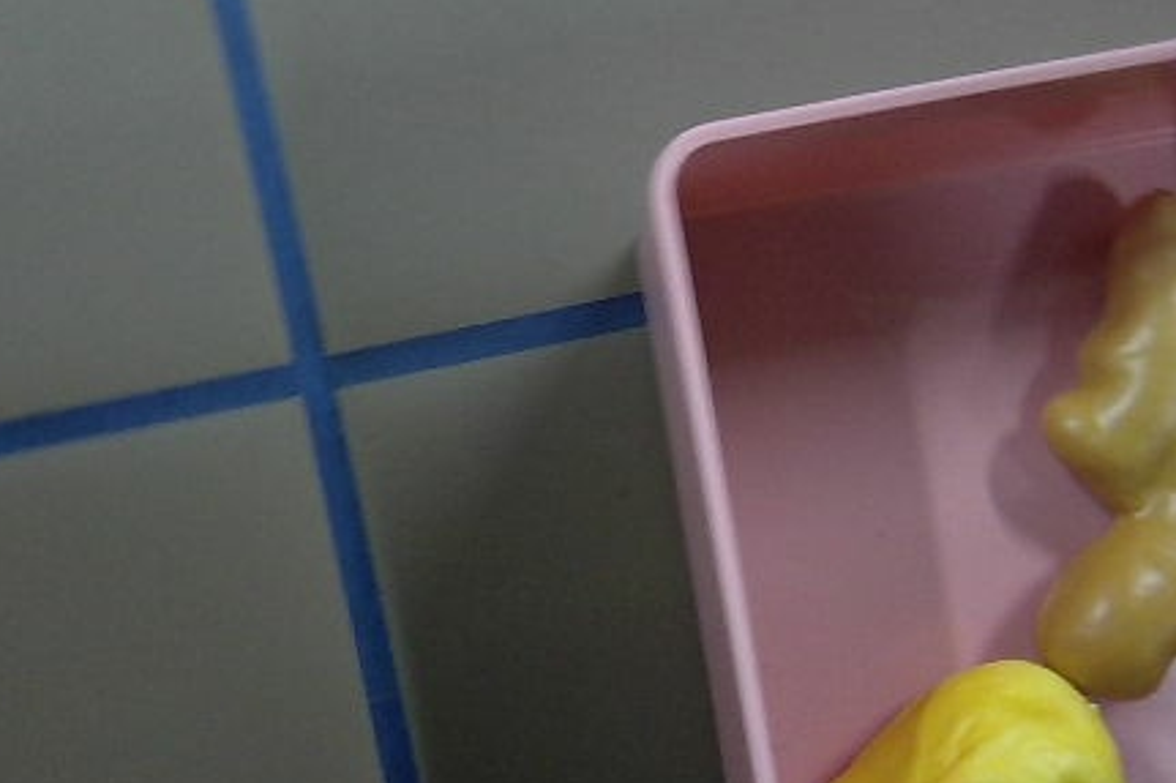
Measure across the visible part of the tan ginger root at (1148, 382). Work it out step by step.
Physical size: about 13.6 cm
Edge pixels: (1140, 698), (1153, 196)
Apparent size = sqrt((1153 - 1140)^2 + (698 - 196)^2) = 502 px
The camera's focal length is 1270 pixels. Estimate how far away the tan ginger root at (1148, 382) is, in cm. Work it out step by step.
Depth = focal length * physical size / apparent size = 1270 * 13.6 / 502 = 34.4 cm
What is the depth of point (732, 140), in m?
0.257
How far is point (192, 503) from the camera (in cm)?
35.4
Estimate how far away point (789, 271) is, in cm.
35.6
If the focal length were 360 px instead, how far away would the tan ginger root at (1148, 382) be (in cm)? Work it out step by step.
Depth = focal length * physical size / apparent size = 360 * 13.6 / 502 = 9.8 cm
